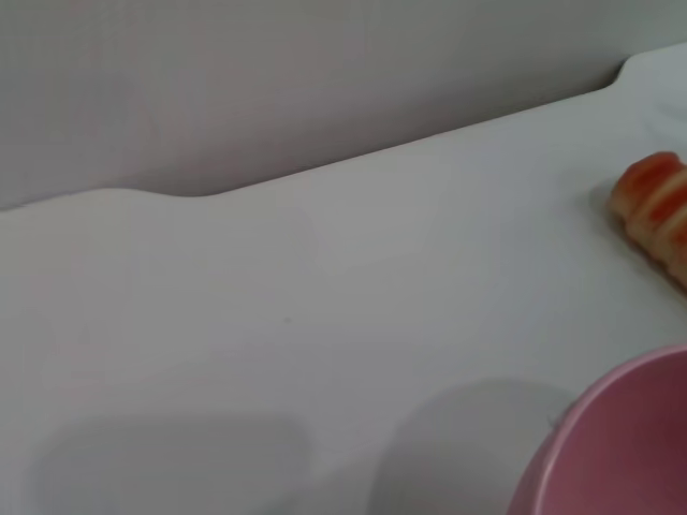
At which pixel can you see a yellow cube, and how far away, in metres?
yellow cube not visible
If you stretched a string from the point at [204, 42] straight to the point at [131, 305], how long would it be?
0.13 m
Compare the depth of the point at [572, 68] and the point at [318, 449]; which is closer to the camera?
the point at [318, 449]
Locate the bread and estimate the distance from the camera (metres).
[655, 209], 0.35 m
